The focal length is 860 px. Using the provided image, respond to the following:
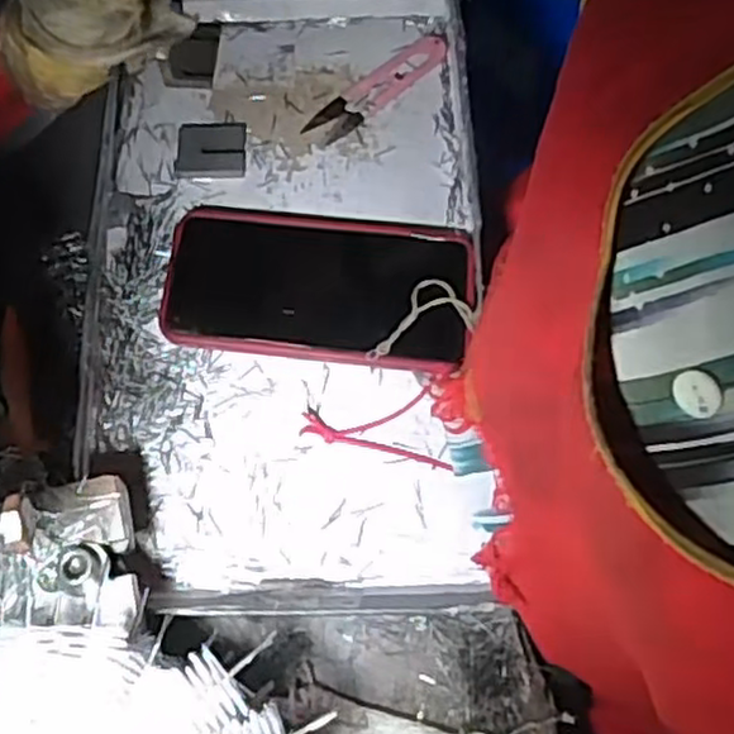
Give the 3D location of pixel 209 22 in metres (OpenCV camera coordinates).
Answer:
(-0.100, -0.216, 0.509)

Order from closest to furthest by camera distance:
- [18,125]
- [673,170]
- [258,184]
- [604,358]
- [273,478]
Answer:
[673,170] < [604,358] < [18,125] < [273,478] < [258,184]

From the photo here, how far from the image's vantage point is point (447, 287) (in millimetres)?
444

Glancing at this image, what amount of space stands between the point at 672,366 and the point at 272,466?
0.235 meters

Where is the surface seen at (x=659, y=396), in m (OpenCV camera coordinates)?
(0.079, 0.007, 0.245)

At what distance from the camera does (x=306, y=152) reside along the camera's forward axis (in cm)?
48.4

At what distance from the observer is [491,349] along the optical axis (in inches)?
13.24

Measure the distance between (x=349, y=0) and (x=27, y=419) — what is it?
1.037 feet

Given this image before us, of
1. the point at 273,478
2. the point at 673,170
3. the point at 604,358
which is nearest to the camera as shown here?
the point at 673,170

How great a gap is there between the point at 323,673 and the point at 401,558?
6.4 cm

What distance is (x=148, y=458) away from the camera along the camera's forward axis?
42.6 centimetres

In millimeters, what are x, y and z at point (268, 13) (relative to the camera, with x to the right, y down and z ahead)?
(-63, -222, 511)

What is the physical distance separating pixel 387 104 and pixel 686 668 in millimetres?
352

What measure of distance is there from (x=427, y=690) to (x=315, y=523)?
0.295 feet

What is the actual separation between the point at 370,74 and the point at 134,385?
233 millimetres

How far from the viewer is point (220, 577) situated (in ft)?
1.354

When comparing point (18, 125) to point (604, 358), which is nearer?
point (604, 358)

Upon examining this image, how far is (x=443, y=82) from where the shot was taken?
509 millimetres

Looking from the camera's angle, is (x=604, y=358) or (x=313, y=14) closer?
(x=604, y=358)

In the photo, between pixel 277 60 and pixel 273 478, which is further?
pixel 277 60

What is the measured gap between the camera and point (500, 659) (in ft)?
1.366

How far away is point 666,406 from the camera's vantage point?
245 mm

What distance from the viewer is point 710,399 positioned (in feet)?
0.764
